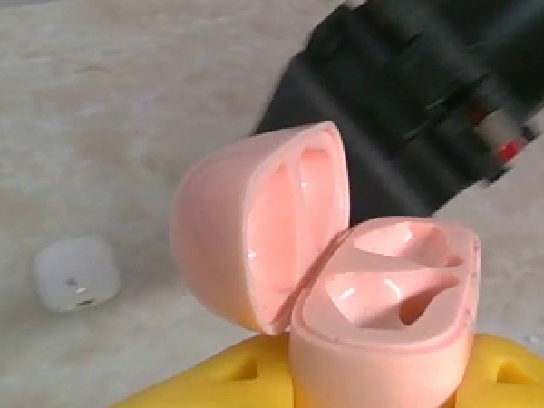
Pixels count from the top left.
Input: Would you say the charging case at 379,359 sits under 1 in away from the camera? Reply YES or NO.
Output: NO
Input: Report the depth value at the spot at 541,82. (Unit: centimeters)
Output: approx. 20 cm
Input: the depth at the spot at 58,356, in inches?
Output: approx. 16 in
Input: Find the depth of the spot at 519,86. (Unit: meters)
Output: approx. 0.20 m
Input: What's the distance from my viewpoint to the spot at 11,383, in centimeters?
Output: approx. 40 cm
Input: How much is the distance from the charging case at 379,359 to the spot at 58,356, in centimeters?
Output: approx. 37 cm
